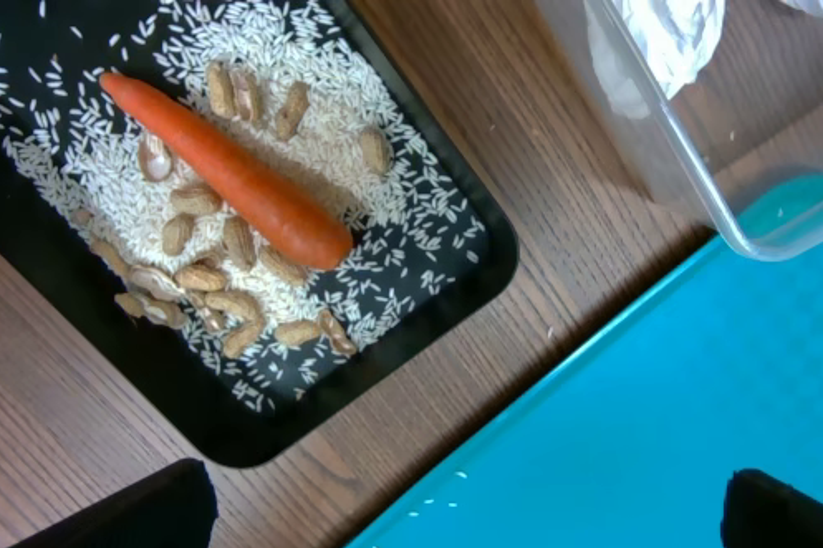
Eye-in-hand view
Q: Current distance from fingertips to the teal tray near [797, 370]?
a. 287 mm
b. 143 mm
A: a
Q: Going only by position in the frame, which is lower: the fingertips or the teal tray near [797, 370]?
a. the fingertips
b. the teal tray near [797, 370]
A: a
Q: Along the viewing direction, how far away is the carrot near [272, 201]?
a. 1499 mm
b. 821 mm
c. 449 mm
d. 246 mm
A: d
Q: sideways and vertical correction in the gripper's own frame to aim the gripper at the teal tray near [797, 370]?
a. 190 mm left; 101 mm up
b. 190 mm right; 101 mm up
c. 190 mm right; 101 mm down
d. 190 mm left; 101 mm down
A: c
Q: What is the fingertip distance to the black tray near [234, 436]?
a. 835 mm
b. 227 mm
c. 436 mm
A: b
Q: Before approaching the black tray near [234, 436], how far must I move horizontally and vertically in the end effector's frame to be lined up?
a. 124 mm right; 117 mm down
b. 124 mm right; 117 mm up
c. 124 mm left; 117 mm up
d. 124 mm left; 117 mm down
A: d
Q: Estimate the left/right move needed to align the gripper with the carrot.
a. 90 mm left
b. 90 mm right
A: a
